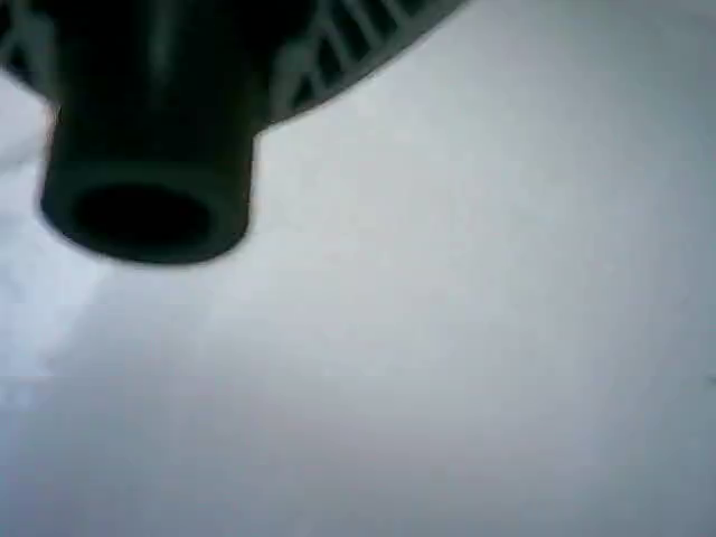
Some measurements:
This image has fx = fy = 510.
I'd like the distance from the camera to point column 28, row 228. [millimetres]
181 mm.
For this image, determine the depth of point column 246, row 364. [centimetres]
20.2 cm.
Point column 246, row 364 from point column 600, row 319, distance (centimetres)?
13.6 cm.
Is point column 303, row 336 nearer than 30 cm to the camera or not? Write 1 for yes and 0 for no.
1
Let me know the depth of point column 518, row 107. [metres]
0.158 m.
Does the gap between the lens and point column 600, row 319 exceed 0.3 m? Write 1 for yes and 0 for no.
0
